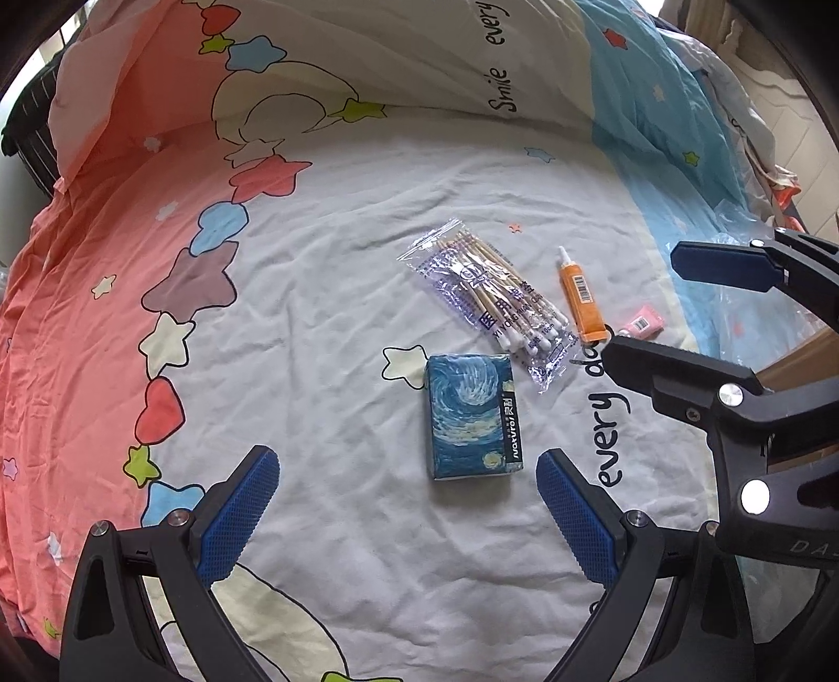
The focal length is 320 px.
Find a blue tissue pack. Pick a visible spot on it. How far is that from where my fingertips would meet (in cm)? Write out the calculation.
Where the fingertips would meet: at (406, 442), depth ≈ 13.1 cm
Blue tissue pack: at (476, 439), depth ≈ 15.0 cm
Ahead = object depth - fingertip depth = 15.0 - 13.1 = 1.9 cm
Right of the fingertips ≈ 3.4 cm
Down from the fingertips ≈ 0.4 cm
Distance = √(ahead² + right² + down²) = √(1.9² + 3.4² + 0.4²) = 3.9 cm
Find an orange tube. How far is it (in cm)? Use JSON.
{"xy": [581, 299], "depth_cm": 20.0}
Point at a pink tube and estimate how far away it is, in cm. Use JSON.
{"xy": [645, 323], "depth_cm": 19.7}
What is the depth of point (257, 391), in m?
0.178
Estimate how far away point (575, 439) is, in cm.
17.3
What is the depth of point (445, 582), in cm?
14.2
